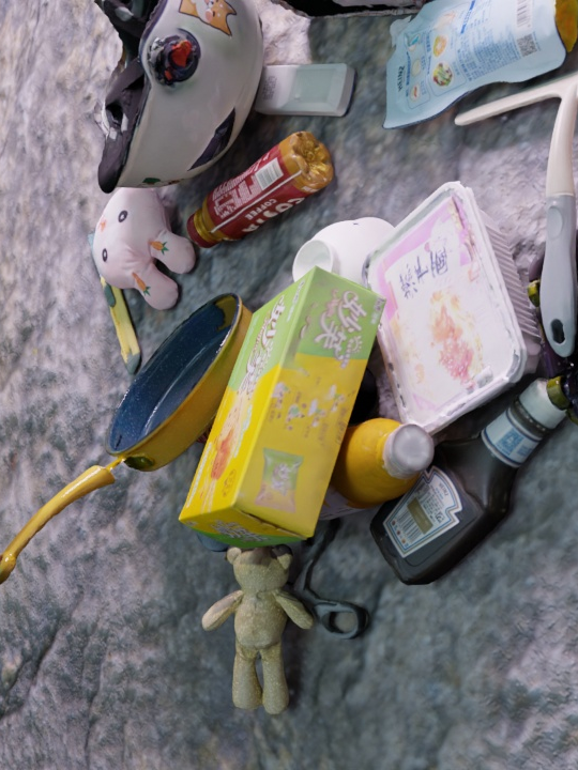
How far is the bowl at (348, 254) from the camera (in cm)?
88.6
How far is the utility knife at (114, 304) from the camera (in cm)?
118.2
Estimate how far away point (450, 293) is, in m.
0.75
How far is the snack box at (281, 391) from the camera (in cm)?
81.1
